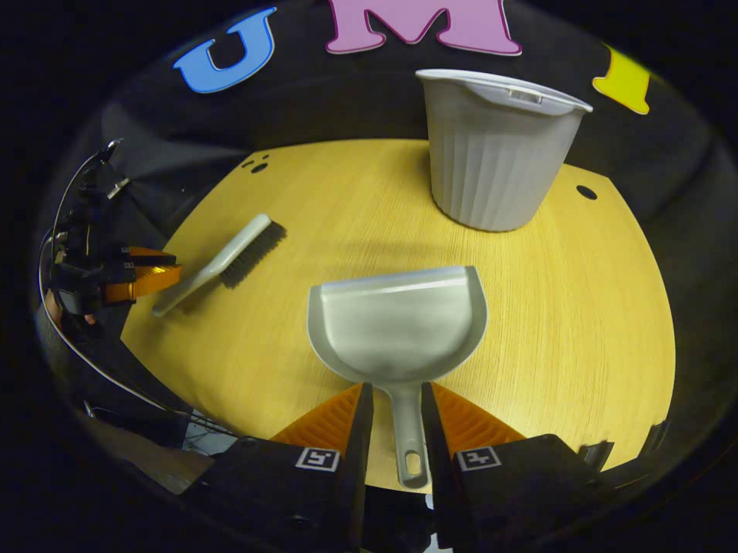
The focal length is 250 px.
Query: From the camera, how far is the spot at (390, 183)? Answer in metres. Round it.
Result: Roughly 0.43 metres.
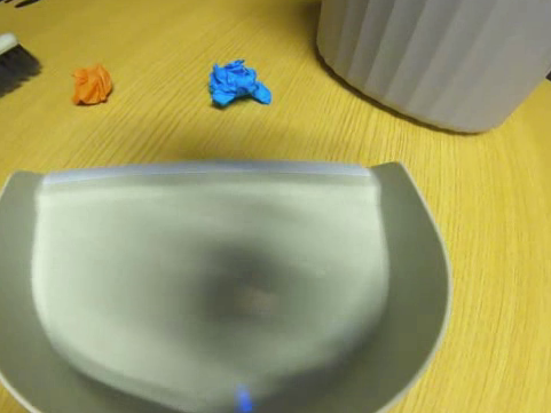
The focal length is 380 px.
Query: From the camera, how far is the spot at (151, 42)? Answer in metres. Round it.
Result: Roughly 0.30 metres.
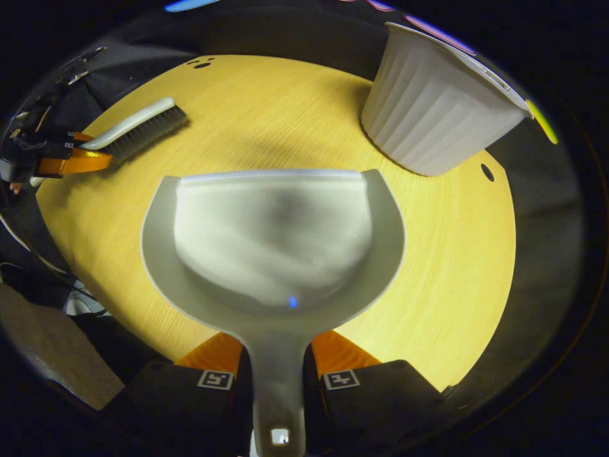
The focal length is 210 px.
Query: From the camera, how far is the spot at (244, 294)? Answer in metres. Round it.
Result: Roughly 0.15 metres.
